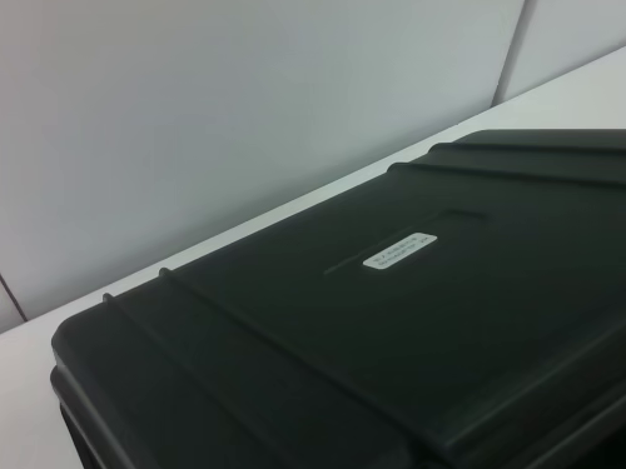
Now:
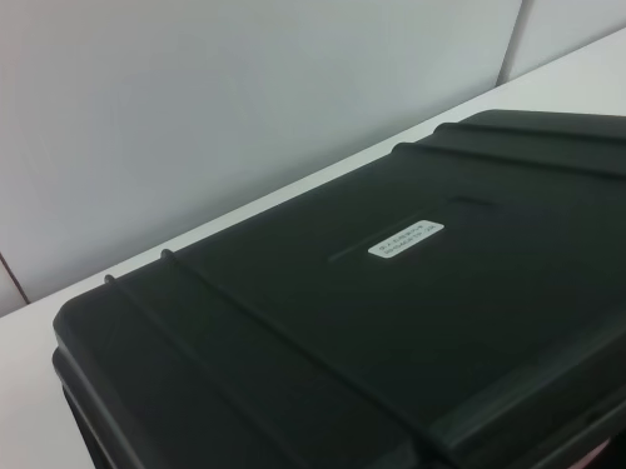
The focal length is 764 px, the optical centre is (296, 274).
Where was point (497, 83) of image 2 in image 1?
[492, 103]
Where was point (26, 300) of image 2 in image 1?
[24, 318]
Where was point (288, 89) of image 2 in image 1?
[284, 110]
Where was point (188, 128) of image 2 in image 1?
[185, 148]
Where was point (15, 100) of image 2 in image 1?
[13, 122]
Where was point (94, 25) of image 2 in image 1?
[91, 49]
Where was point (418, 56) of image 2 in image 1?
[414, 77]
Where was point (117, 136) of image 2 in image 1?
[114, 157]
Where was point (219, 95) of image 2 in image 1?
[216, 116]
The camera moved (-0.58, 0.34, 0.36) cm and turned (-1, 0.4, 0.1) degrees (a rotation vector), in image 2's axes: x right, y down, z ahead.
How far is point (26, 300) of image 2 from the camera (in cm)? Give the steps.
In image 1: (24, 318)
Lens distortion: small
With the camera's turn undone = (24, 318) rotated by (1, -0.4, -0.1) degrees = (18, 305)
Shift in x = 18 - 26 = -8 px, too small to triangulate
Estimated depth: about 48.9 cm
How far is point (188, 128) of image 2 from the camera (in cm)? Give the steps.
In image 1: (185, 148)
Lens distortion: small
With the camera's turn undone = (185, 148) rotated by (1, -0.4, -0.1) degrees = (179, 134)
Shift in x = 179 - 188 = -9 px, too small to triangulate
Estimated depth: about 44.8 cm
